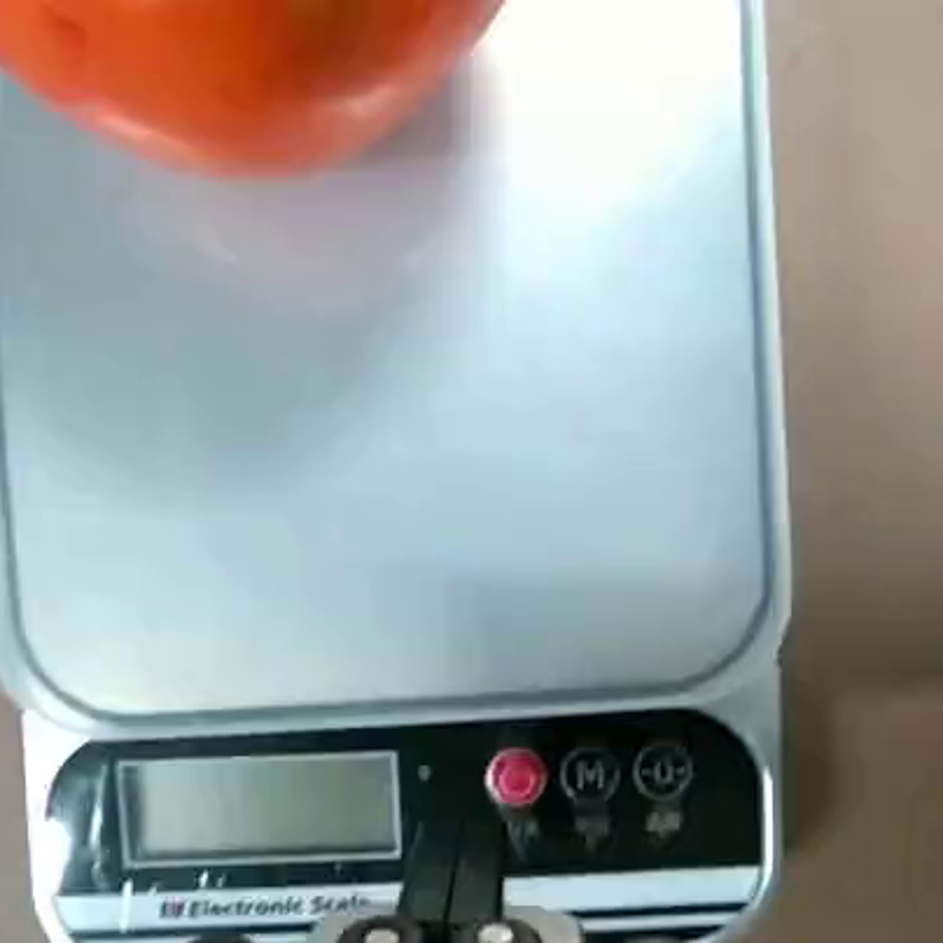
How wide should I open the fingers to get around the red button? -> Maybe 0.5 inches.
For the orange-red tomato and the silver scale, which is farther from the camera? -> The silver scale sits farther back.
